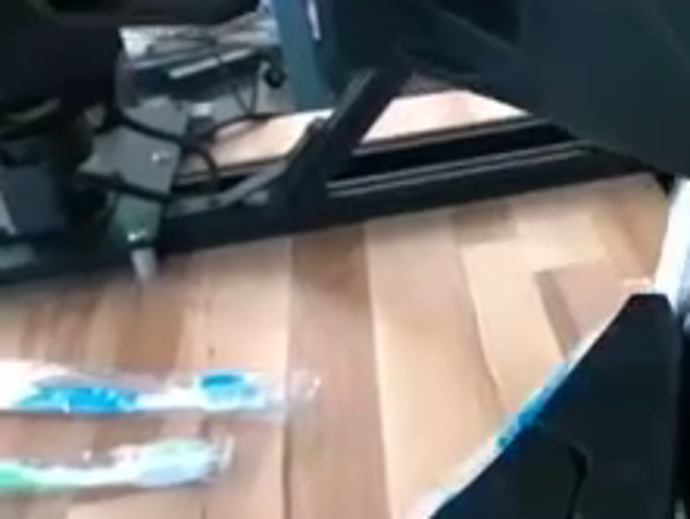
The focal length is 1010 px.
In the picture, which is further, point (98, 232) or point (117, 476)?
point (98, 232)

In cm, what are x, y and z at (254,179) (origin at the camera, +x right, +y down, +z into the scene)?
(-5.2, -5.0, 64.9)

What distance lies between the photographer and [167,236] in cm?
64.2

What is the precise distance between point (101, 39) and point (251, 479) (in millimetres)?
282

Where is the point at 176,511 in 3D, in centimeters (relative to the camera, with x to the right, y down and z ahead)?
(-6.6, 10.3, 45.4)

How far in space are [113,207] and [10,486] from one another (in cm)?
20.8

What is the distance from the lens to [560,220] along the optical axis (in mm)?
598

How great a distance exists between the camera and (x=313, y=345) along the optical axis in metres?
0.537

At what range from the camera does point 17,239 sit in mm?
649

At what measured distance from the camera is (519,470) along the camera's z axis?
0.069m

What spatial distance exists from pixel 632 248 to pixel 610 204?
0.054 m

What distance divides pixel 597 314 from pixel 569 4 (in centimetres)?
41.5

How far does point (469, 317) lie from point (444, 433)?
89mm

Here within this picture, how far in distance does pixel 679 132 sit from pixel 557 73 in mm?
22

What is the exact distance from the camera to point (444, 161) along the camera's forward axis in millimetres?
662

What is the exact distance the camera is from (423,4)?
0.468 feet

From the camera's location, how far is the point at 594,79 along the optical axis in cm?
10.9

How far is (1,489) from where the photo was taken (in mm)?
491

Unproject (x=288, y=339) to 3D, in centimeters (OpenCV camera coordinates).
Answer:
(-2.6, 4.0, 54.7)

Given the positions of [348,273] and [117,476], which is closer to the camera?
[117,476]
